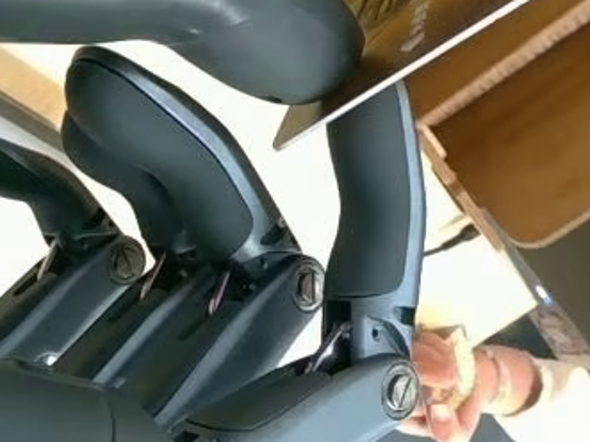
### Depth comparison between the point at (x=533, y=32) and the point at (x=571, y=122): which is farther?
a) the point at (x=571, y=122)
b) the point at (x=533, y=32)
a)

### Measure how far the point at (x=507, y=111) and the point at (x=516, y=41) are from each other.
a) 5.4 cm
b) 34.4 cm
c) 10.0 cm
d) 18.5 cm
a)

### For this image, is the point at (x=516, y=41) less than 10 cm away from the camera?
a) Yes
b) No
b)

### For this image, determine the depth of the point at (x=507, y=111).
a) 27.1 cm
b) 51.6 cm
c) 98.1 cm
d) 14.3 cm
a)

